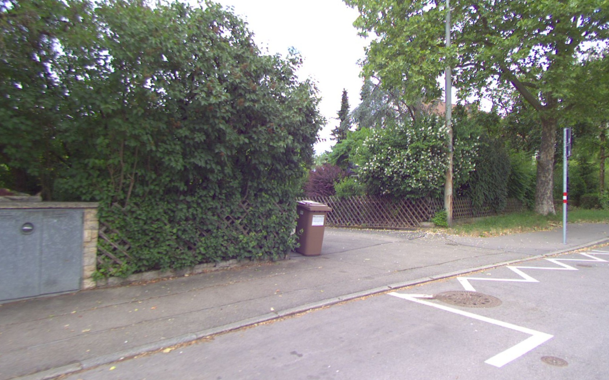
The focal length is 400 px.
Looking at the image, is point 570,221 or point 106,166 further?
point 570,221

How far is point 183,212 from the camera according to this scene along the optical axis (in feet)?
20.0

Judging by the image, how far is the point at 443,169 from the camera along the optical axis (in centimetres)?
1201

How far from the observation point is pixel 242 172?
22.3 ft

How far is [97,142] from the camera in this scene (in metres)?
5.10

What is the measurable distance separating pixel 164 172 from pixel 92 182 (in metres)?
0.94

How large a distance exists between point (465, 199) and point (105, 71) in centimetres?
1250

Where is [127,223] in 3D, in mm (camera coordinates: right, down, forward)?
(-2484, 451, 5605)

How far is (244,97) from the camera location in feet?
19.6

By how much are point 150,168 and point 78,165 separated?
0.92 metres

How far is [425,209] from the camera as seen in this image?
12.3 metres

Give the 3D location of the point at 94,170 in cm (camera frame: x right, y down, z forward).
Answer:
(-301, -27, 574)

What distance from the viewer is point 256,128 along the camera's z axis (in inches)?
250

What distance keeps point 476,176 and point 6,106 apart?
13.7 metres

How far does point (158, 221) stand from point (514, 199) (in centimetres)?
1692

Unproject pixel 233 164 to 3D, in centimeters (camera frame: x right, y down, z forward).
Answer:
(-117, -41, 652)

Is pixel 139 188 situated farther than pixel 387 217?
No

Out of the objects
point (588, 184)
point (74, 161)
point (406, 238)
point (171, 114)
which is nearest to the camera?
point (74, 161)

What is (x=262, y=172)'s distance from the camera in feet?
22.7

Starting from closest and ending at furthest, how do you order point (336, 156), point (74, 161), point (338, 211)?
point (74, 161), point (338, 211), point (336, 156)

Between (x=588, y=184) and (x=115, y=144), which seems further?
(x=588, y=184)

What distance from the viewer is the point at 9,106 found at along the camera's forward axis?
5.33 metres

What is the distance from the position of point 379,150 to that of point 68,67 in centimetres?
905
